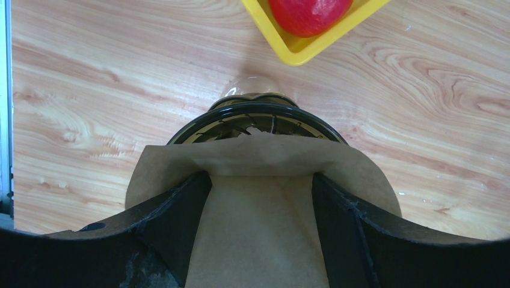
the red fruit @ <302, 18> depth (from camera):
23 centimeters
